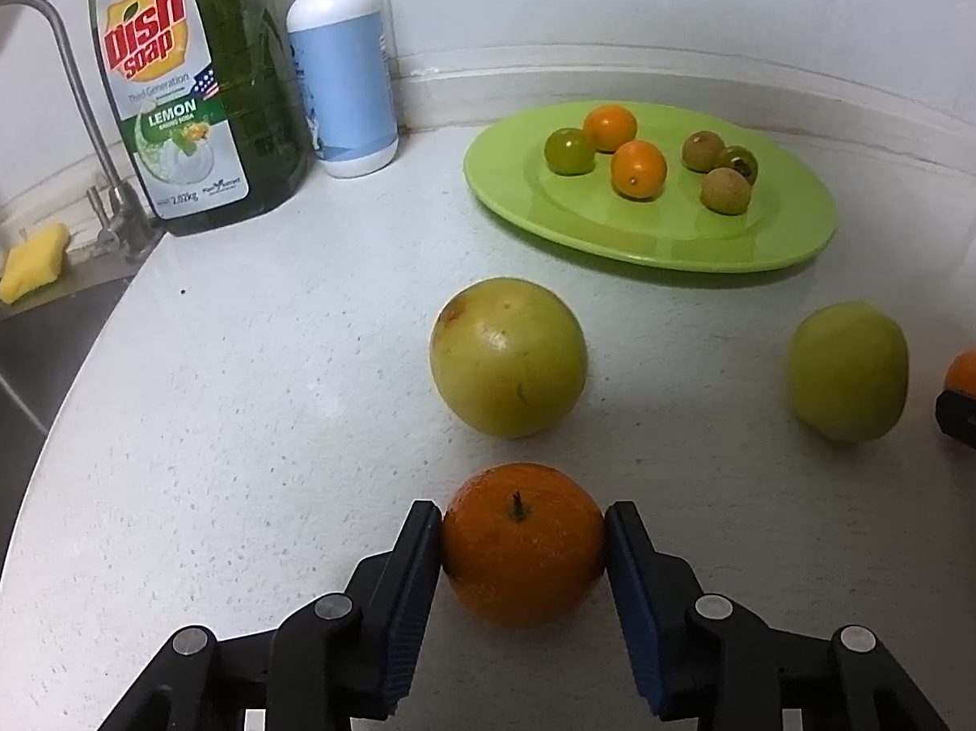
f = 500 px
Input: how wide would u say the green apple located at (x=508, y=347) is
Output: 4.6 cm
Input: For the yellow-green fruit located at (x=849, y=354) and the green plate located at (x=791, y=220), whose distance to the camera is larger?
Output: The green plate
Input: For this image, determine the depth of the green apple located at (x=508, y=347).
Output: 13.4 cm
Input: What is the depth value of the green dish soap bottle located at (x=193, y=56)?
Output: 18.2 cm
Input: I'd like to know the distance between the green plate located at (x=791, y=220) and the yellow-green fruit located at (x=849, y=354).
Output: 13.8 cm
